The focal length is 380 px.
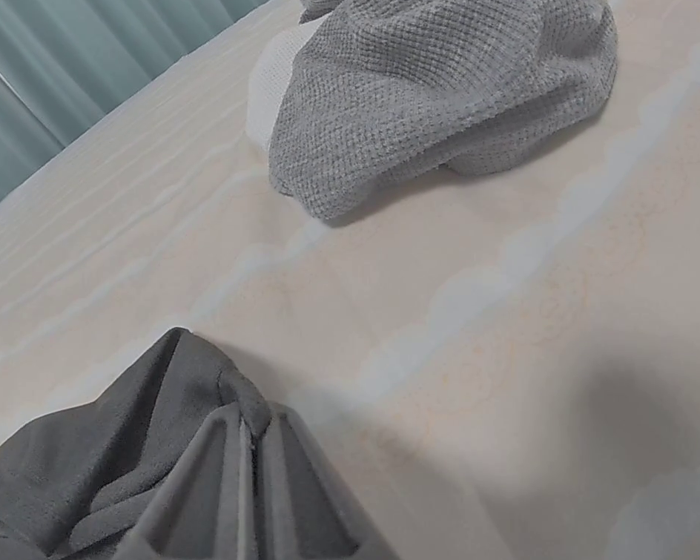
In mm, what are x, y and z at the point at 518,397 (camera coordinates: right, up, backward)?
(44, -31, -100)

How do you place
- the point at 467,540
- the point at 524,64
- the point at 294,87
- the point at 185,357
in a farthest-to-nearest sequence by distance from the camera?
the point at 294,87, the point at 185,357, the point at 524,64, the point at 467,540

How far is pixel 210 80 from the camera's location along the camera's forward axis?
467 millimetres

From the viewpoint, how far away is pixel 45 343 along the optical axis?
0.206 m

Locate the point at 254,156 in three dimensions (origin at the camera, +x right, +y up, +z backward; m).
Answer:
(-0.061, 0.081, -0.239)

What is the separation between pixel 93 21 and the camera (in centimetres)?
86.5

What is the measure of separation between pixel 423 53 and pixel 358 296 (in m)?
0.092

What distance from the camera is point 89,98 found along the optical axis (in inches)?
40.14

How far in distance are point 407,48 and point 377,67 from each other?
1.6 cm

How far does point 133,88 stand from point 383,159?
52.46 inches

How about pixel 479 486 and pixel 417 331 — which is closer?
pixel 479 486

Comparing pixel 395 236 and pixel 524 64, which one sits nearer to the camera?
pixel 524 64

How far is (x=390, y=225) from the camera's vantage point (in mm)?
154

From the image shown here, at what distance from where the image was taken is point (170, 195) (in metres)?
0.263

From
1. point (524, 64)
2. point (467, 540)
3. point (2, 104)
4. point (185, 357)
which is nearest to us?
point (467, 540)

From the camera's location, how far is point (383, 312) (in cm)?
13.2

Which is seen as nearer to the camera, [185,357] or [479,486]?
[479,486]

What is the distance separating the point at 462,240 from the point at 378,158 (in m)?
0.041

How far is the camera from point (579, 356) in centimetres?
9.9

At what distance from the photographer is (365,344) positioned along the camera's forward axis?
12.7 cm

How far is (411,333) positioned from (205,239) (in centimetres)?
13.3

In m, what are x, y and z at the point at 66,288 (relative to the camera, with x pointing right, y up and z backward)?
(-0.214, -0.014, -0.243)

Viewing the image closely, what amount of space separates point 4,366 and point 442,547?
11.73 inches
